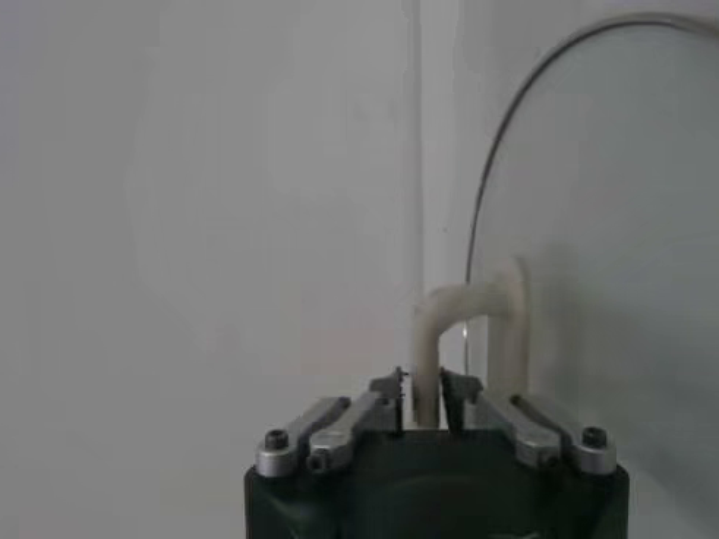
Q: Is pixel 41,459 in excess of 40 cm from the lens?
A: yes
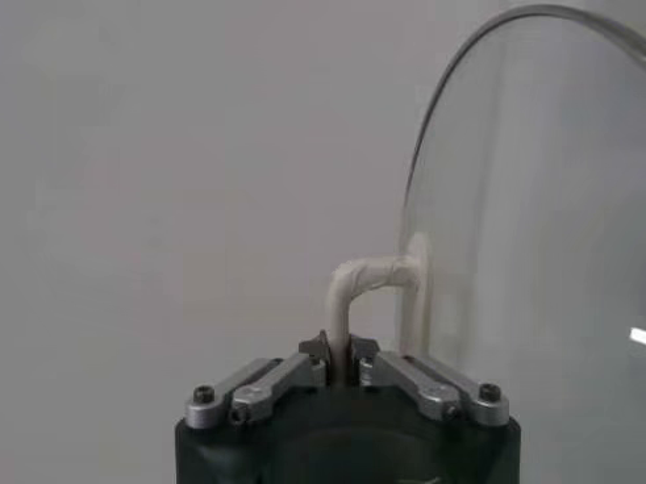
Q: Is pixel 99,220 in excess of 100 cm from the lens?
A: no
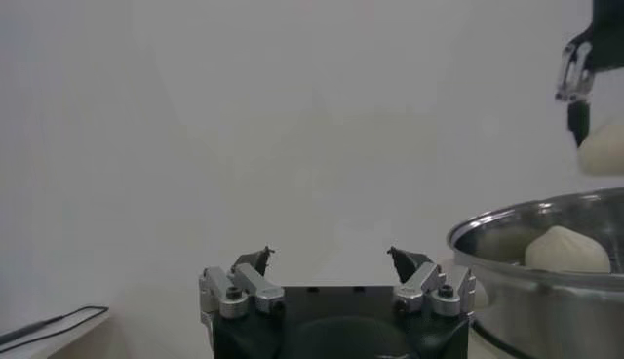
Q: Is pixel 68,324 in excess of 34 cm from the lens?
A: yes
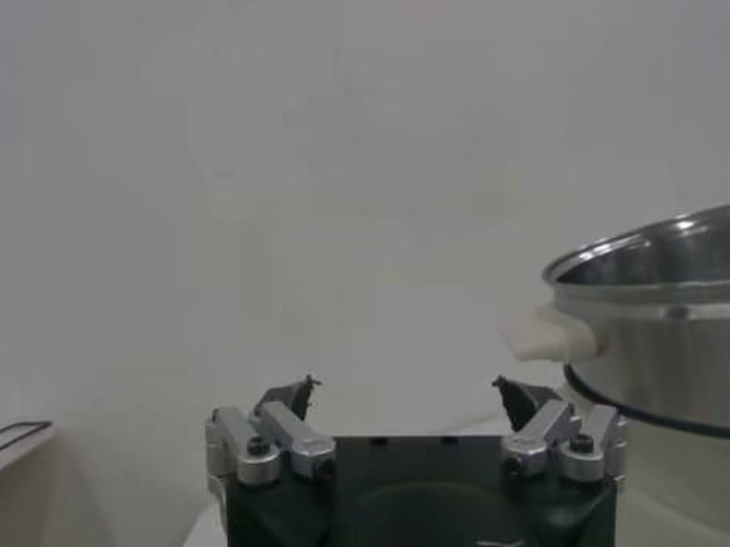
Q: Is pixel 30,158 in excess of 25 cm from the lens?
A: yes
